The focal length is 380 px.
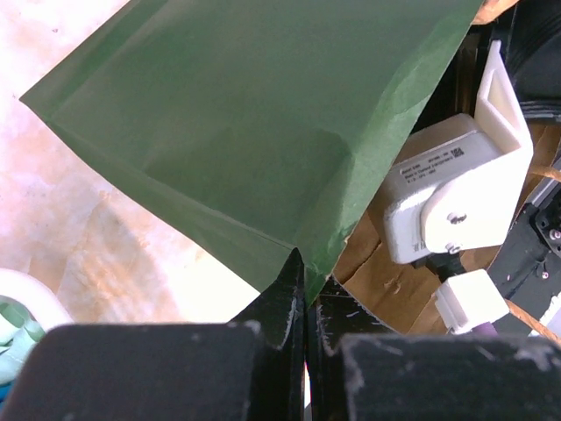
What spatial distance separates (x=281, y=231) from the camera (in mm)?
119

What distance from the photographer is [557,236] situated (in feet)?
1.481

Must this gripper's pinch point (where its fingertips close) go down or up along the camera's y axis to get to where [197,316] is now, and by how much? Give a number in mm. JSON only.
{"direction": "down", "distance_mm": 74}

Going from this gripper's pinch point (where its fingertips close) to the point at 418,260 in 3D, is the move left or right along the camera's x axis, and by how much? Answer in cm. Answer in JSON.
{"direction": "right", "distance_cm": 3.7}

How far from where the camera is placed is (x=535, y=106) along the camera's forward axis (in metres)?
0.145

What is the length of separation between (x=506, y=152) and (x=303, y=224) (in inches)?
2.39

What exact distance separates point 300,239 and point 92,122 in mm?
136

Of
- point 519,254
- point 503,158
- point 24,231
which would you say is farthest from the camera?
point 519,254

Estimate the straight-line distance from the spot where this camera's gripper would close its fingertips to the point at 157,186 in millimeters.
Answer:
68

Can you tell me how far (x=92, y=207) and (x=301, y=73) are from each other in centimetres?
25.4

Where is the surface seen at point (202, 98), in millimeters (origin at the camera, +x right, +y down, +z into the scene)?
(-32, -45, 156)

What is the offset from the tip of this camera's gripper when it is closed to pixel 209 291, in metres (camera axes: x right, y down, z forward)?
(-0.074, 0.053, 0.196)

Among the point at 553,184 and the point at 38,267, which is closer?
the point at 38,267

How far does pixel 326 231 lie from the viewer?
10.4 centimetres

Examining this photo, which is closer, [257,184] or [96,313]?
[257,184]

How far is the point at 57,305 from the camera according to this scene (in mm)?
220

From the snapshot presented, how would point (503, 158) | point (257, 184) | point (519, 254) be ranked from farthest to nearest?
1. point (519, 254)
2. point (257, 184)
3. point (503, 158)

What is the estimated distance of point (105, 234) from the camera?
324mm

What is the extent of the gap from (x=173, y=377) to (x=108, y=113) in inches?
7.17

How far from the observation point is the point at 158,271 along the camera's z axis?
334mm

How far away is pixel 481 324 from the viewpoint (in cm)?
12.8

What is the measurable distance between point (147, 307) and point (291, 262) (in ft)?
0.810

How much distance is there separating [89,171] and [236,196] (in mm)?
240

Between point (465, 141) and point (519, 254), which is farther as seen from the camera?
point (519, 254)

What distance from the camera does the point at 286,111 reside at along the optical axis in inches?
5.11

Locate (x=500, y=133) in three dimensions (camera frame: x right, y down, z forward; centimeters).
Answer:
(6.3, -2.2, 10.4)

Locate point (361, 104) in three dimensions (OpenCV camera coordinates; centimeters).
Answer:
(2.5, -3.2, 11.3)
